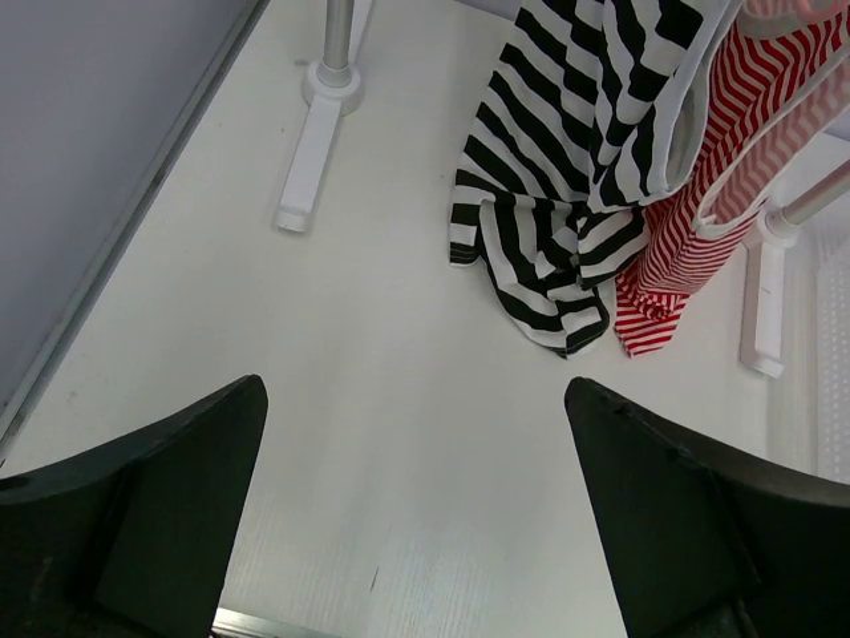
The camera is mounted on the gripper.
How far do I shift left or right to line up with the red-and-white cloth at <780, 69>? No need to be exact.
Right by 0.20 m
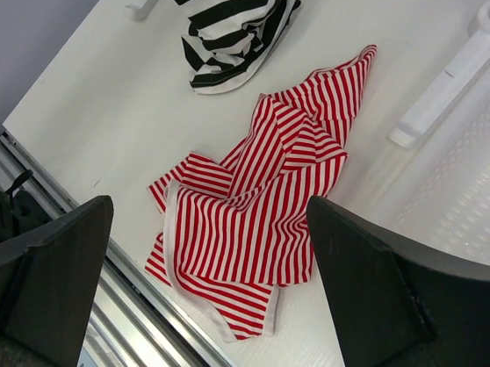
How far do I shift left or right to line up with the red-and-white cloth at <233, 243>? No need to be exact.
Right by 0.02 m
